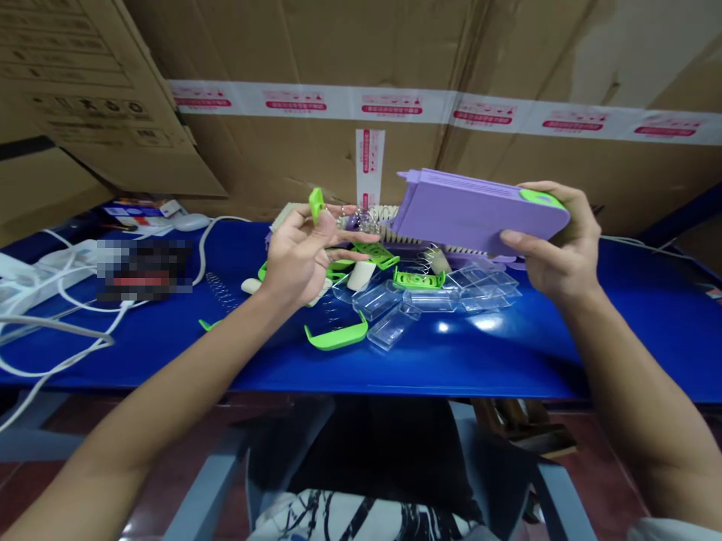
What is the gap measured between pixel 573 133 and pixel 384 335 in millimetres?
466

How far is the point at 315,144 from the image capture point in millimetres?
386

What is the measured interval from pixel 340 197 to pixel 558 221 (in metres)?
0.38

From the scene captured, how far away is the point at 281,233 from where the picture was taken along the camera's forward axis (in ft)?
0.79

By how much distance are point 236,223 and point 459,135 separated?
47.2cm

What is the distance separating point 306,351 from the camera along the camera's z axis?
0.971 feet

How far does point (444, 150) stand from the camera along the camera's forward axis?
1.206 ft

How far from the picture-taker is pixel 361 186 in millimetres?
446

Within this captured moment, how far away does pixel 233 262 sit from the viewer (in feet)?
1.43

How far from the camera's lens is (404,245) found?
1.339ft

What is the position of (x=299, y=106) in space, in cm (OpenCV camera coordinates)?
(-8.5, -30.4, 33.7)

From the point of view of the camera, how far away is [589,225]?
195 millimetres

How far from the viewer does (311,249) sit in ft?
0.72

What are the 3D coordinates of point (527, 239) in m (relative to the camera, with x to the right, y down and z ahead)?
(0.145, -0.036, 0.198)

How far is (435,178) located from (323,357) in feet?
0.95

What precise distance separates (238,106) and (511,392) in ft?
2.09

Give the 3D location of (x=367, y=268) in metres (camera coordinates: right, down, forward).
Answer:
(0.009, -0.004, 0.345)
